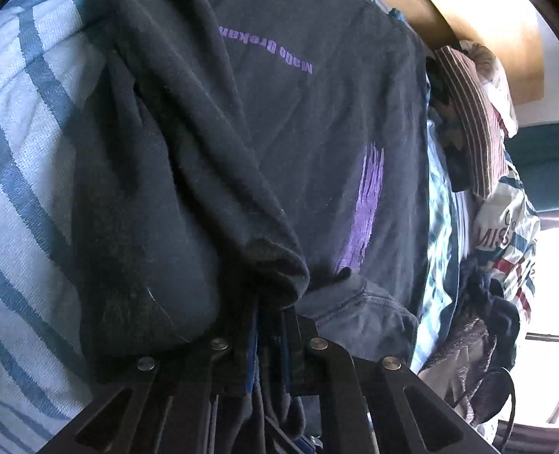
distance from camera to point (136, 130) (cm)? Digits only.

8.2

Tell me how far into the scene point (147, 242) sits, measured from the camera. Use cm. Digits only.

8.3

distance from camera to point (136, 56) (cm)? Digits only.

6.9

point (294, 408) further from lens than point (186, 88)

yep

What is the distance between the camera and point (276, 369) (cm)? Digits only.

9.9

